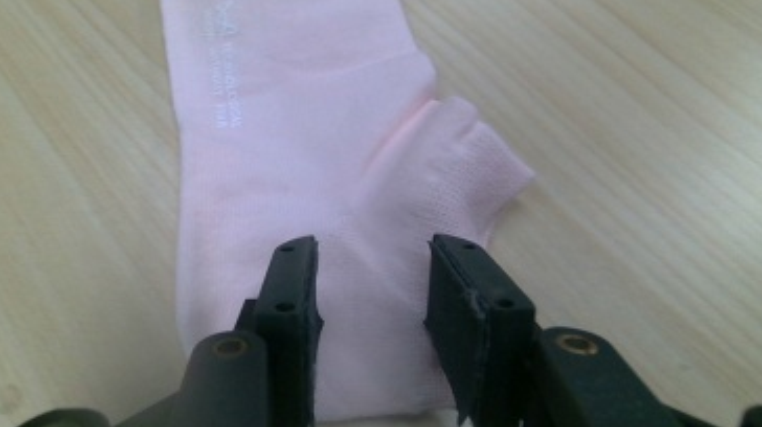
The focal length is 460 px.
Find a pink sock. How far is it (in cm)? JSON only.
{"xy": [327, 151], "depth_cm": 13.3}
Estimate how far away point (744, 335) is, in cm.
11.8
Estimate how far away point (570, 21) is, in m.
0.158
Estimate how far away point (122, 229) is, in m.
0.120
